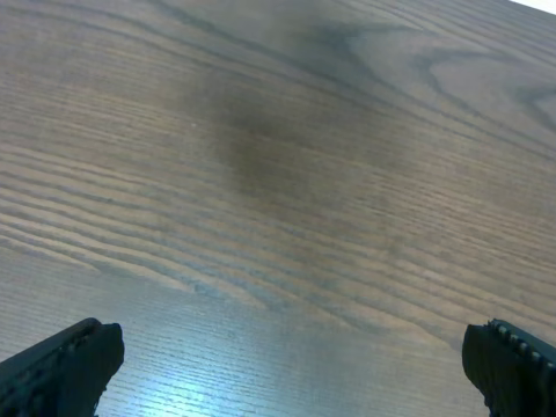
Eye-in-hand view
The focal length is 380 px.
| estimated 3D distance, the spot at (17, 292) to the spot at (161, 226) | 12 cm. |
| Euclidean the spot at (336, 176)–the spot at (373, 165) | 4 cm. |
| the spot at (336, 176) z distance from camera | 33 cm. |
